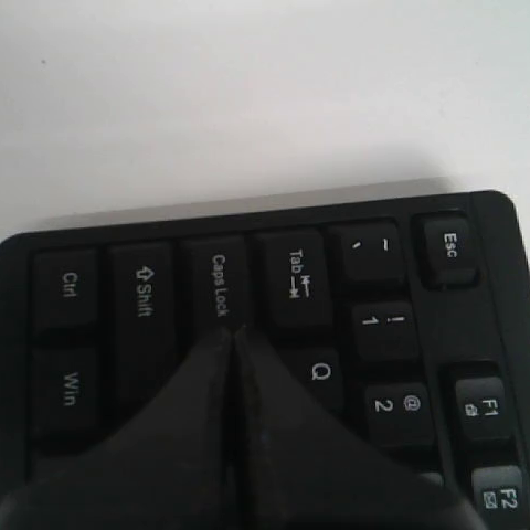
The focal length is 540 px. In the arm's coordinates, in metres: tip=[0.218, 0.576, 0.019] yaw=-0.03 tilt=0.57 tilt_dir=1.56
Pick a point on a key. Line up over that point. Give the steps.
Key: at (296, 282)
Going straight down, the gripper lands at: (230, 389)
Offset right in the image ~ 0.016 m
Offset up in the image ~ 0.026 m
Image right, in the arm's axes = (cos(yaw), sin(yaw)) = (cos(-0.03), sin(-0.03)) = (1.000, -0.030)
Image up, in the arm's axes = (-sin(yaw), cos(yaw)) = (0.030, 1.000)
Move = offset right * image right + offset up * image up = 0.016 * (1.000, -0.030) + 0.026 * (0.030, 1.000) = (0.017, 0.026) m
New position = tip + move = (0.218, 0.576) + (0.017, 0.026) = (0.235, 0.602) m
Length of the move = sqrt(0.017**2 + 0.026**2) = 0.031 m
Already lined up (within 0.02 m)? 0.031 >= 0.02, so no
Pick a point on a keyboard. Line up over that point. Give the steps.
Keyboard: at (394, 306)
Going straight down, the gripper lands at: (230, 389)
Offset right in the image ~ 0.039 m
Offset up in the image ~ 0.021 m
Image right, in the arm's axes = (cos(yaw), sin(yaw)) = (cos(-0.03), sin(-0.03)) = (1.000, -0.030)
Image up, in the arm's axes = (-sin(yaw), cos(yaw)) = (0.030, 1.000)
Move = offset right * image right + offset up * image up = 0.039 * (1.000, -0.030) + 0.021 * (0.030, 1.000) = (0.040, 0.020) m
New position = tip + move = (0.218, 0.576) + (0.040, 0.020) = (0.258, 0.596) m
Length of the move = sqrt(0.040**2 + 0.020**2) = 0.045 m
Already lined up (within 0.02 m)? 0.045 >= 0.02, so no
